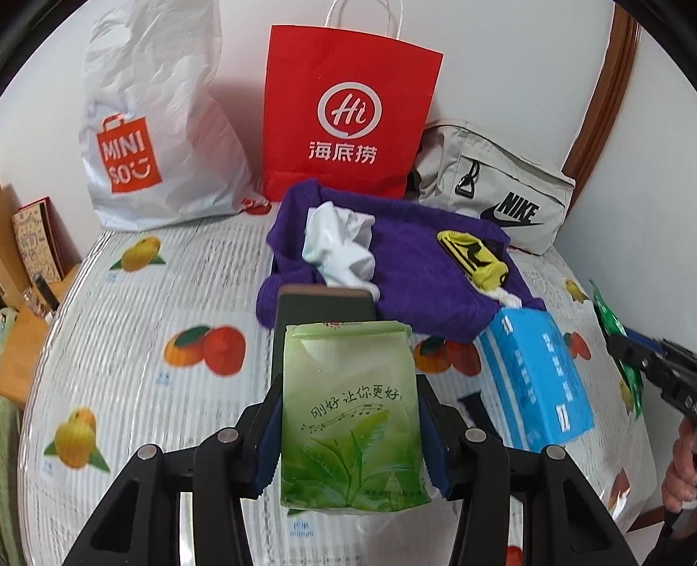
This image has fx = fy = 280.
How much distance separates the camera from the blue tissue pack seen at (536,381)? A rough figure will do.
21 centimeters.
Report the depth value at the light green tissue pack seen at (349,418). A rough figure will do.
9 centimeters.
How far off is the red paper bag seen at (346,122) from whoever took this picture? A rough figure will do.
35 centimeters.
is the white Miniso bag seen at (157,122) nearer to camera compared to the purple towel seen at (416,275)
Yes.
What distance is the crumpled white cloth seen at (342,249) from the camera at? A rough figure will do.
27 centimeters.
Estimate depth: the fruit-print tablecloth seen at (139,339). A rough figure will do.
23 centimeters.
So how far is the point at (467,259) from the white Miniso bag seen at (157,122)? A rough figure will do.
41 centimeters.
